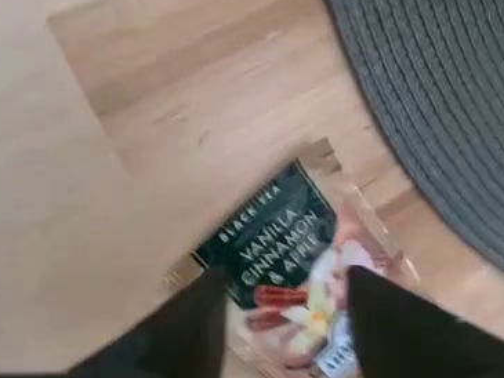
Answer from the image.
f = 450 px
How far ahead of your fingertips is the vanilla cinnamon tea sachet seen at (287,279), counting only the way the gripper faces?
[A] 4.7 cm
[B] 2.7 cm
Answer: B
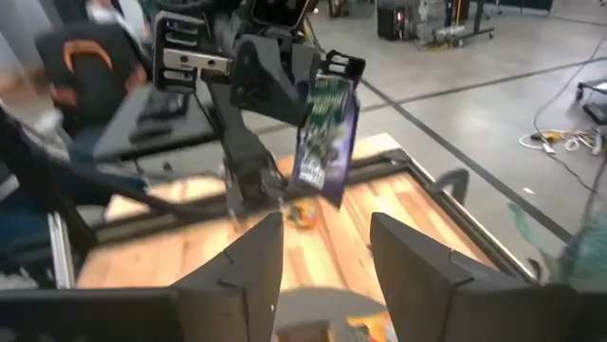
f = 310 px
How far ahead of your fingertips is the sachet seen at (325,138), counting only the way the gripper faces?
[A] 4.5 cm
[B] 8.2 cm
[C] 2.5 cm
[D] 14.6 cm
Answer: B
